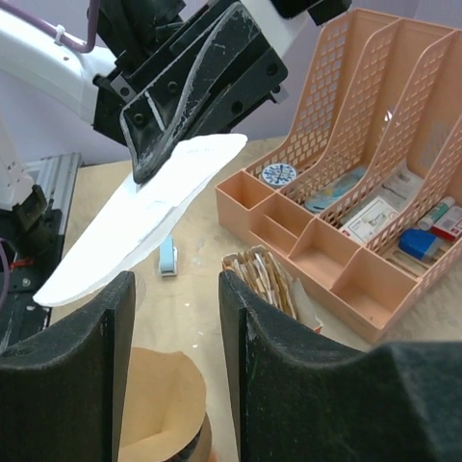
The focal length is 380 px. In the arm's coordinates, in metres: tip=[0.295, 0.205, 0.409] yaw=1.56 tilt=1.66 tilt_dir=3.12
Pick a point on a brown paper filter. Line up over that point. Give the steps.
Brown paper filter: pixel (164, 418)
Spot straight below the gripper: below the image
Offset right in the image ≈ -0.033 m
Offset up in the image ≈ 0.004 m
Image right, in the arm's axes = (cos(yaw), sin(yaw)) = (cos(1.56), sin(1.56)) = (0.011, 1.000)
Image up, in the arm's axes = (-sin(yaw), cos(yaw)) = (-1.000, 0.011)
Move = offset right × image right + offset up × image up = -0.033 × (0.011, 1.000) + 0.004 × (-1.000, 0.011) = (-0.004, -0.033) m
Target = tip + move = (0.295, 0.205) + (-0.004, -0.033) = (0.291, 0.172) m
Distance to move = √((-0.004)² + (-0.033)²) = 0.033 m
Already lined up (within 0.02 m)? 0.033 ≥ 0.02, so no
